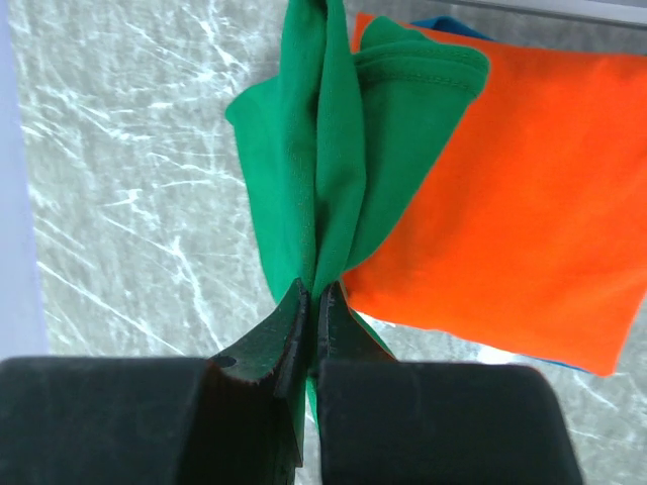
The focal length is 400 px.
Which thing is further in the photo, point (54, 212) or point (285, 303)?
point (54, 212)

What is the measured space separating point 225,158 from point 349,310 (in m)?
0.28

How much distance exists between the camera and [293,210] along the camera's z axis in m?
0.13

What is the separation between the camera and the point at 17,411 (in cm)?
3.1

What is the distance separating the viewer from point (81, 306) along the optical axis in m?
0.48

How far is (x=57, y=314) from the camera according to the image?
496mm

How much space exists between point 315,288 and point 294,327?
35 mm

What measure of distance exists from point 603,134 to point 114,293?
484 millimetres

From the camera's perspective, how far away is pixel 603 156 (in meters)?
0.24

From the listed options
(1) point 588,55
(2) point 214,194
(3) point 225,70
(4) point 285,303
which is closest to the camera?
(4) point 285,303

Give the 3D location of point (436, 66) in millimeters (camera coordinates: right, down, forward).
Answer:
(45, -75, 170)

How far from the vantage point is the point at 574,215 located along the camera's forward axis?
248mm

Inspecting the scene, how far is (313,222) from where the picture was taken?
0.434ft

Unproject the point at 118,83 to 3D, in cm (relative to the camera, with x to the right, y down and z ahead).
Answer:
(-19.9, -14.7, 36.8)

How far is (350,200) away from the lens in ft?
0.44

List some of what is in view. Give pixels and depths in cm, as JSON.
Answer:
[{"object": "folded orange t-shirt", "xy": [526, 202], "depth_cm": 25.3}]

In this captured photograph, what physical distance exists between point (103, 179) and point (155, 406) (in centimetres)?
44.4

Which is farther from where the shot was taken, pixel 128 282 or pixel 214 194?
pixel 128 282
